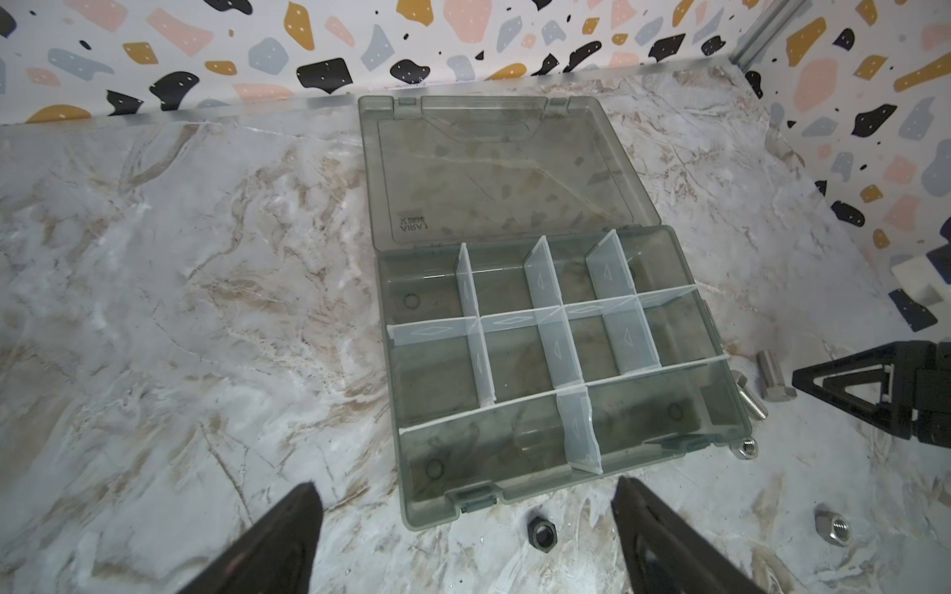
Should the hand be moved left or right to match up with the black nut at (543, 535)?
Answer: right
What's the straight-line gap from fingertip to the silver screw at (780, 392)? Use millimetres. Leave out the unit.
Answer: 423
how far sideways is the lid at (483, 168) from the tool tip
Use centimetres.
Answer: right: 2.1
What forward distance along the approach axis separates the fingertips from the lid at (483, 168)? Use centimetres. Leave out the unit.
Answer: 35.4
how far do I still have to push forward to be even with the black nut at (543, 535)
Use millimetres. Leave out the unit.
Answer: 110
